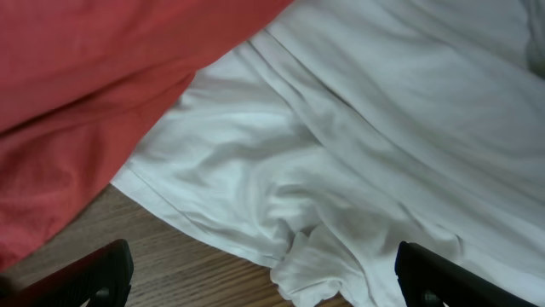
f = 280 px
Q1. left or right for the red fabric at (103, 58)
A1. left

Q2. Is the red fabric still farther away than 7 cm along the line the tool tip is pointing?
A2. Yes

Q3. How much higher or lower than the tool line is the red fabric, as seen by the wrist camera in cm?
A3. 5.4 up

